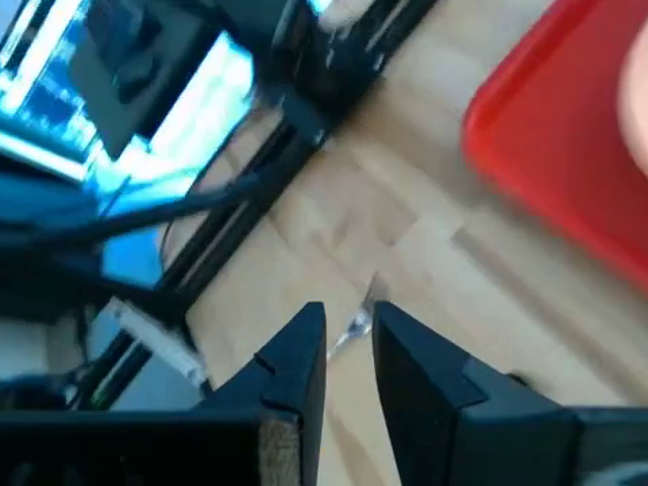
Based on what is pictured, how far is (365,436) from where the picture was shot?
0.39 metres

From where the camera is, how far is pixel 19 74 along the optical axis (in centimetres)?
259.7

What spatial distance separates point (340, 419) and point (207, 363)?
0.720 ft

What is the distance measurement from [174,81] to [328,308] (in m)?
0.55

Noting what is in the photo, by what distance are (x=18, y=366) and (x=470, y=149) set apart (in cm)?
301.3

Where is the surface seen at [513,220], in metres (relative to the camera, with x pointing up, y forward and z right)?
(0.019, 0.374, 0.160)

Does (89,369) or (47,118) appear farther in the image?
(47,118)

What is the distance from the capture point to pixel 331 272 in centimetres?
47.9

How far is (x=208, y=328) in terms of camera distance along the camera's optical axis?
57.7 cm

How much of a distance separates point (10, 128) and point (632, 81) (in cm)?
338.5

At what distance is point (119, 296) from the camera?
1.796 ft

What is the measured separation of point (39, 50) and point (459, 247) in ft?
10.06

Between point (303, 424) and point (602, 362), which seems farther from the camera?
point (602, 362)

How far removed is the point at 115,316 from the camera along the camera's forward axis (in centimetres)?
54.6

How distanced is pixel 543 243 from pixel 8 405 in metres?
0.71

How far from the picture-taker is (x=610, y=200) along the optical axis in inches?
13.04

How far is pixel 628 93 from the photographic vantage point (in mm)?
313

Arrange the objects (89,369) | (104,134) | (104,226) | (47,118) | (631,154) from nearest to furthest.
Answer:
1. (631,154)
2. (104,226)
3. (89,369)
4. (104,134)
5. (47,118)

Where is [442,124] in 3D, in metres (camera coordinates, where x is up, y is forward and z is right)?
(0.121, 0.451, 0.120)

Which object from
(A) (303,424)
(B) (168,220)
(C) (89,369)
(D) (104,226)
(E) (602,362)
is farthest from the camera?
(C) (89,369)

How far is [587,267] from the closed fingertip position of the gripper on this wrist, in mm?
289

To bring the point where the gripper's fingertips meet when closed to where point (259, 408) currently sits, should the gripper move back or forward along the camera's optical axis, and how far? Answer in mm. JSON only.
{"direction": "back", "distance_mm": 52}

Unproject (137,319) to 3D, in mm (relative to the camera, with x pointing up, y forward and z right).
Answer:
(-98, 553, -240)

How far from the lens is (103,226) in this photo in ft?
1.56

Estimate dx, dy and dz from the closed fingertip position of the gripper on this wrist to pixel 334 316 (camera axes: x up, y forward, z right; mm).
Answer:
(-58, 348, 3)

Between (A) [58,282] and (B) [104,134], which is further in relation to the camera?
(B) [104,134]

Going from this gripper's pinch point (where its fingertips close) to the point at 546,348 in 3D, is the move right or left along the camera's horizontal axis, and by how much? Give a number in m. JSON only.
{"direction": "right", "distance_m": 0.158}
